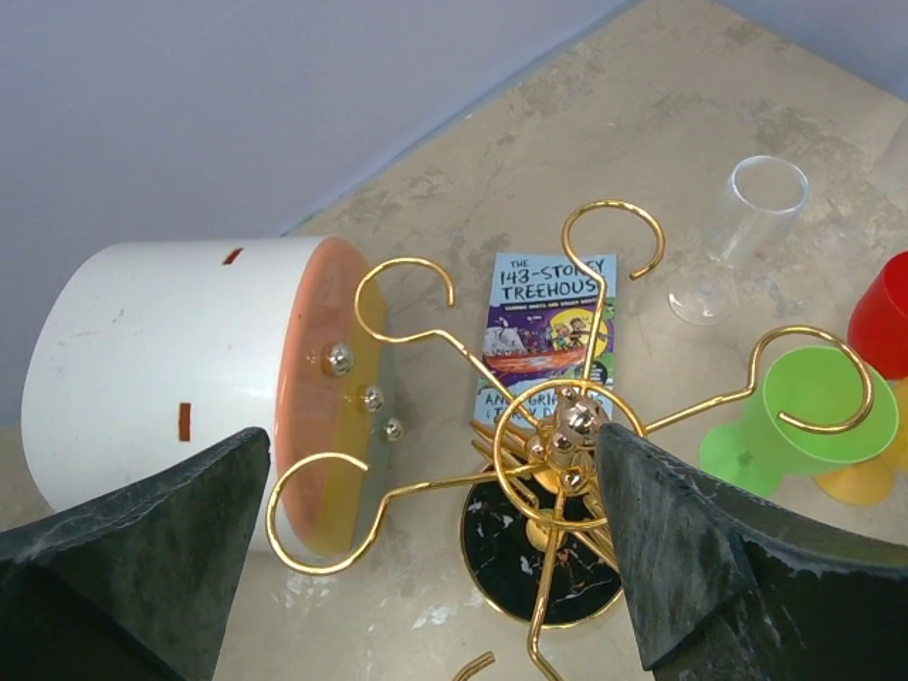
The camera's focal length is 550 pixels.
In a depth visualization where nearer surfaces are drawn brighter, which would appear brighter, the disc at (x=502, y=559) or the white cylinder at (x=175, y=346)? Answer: the white cylinder
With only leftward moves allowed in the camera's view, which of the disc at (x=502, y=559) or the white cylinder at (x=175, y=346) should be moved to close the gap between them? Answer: the disc
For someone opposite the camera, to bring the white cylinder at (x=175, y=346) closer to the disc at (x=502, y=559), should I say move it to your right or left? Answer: left
